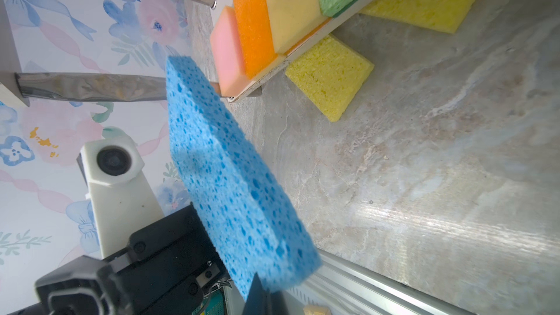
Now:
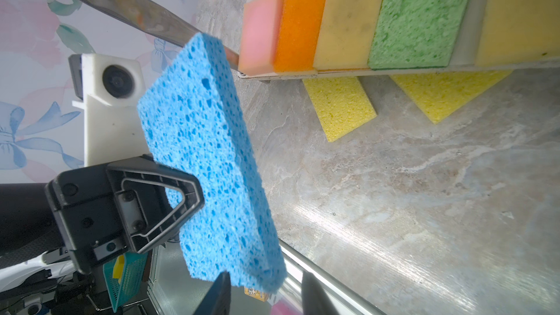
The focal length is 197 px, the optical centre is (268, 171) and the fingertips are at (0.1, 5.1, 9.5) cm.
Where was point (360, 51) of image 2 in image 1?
[309, 6]
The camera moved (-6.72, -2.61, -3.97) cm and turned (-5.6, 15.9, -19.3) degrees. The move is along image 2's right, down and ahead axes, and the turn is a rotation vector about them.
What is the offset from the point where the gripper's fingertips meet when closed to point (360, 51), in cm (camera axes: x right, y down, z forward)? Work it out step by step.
Same point in image 1: (309, 6)
Lens distortion: small
Without the rotation = (309, 6) rotated by (5.6, -15.9, 19.3) degrees = (312, -3)
Disparity in y = -3 − 51 = -54 px
Pixels from centre = -3 − 171 = -174 px
Depth = (focal length × move down − pixels from centre × move ahead) ÷ disparity = (197 × (-2.61) − (-174) × (-3.97)) ÷ (-54) = (-514.17 − 690.78) ÷ (-54) = -1204.95 ÷ (-54) = 22.3 cm
Right of the camera ≈ 10.4 cm
Down from the camera ≈ -12.8 cm
From the fingertips = (right, down, depth) − fingertips = (10.4, -12.8, 22.3) − (0.1, 5.1, 9.5) = (10.3, -17.9, 12.8) cm
If I closed now, would that point be between the fingertips? no
